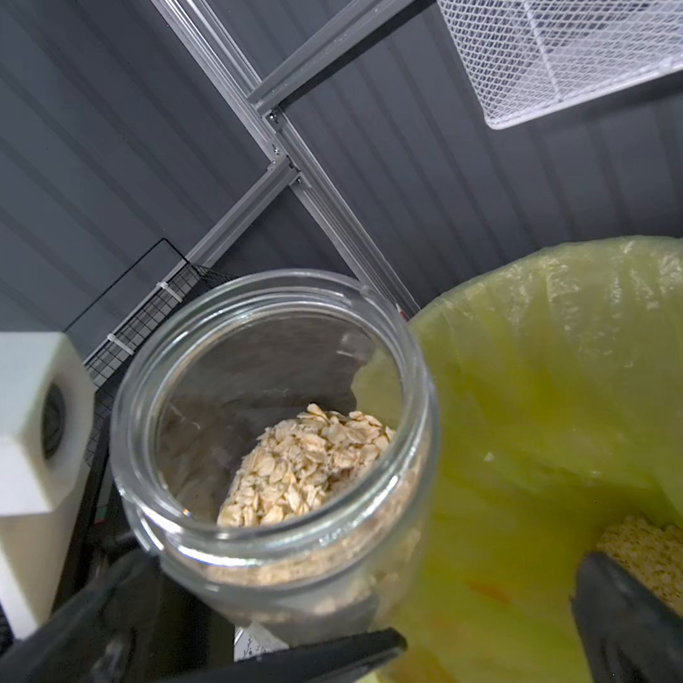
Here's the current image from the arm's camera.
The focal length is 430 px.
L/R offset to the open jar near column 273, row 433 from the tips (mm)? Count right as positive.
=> -37
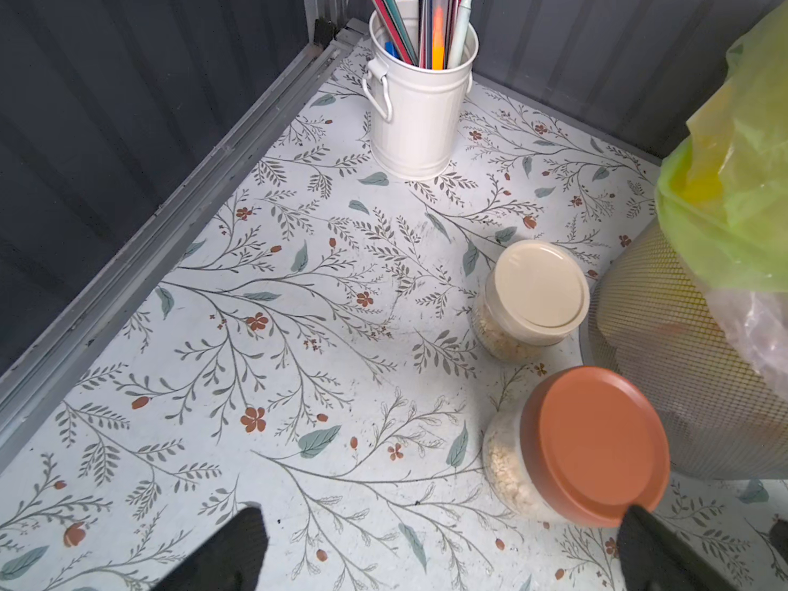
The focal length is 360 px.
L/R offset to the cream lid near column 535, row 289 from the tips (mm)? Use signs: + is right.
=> +73
